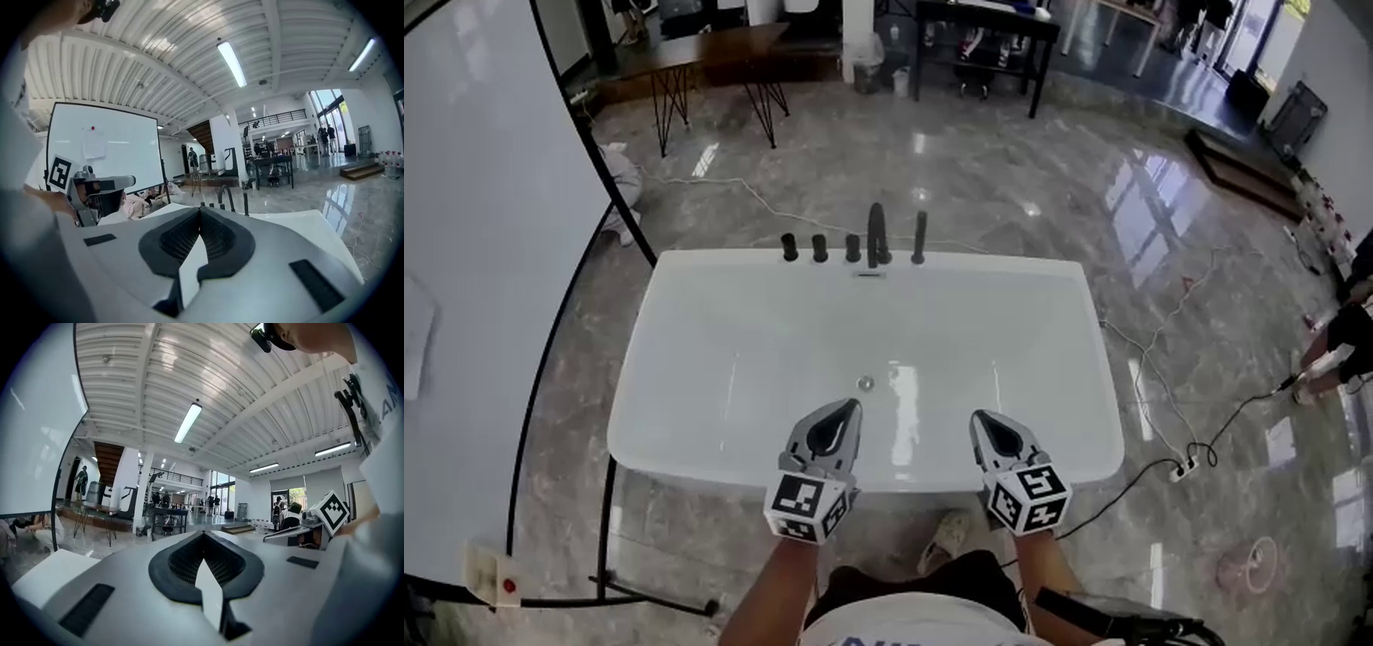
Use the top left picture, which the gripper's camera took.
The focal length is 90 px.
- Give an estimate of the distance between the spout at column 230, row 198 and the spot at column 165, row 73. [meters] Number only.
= 2.19
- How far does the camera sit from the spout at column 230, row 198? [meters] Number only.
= 0.74
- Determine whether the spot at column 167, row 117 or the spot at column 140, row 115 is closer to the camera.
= spot at column 140, row 115
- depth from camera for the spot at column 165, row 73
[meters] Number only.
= 1.35
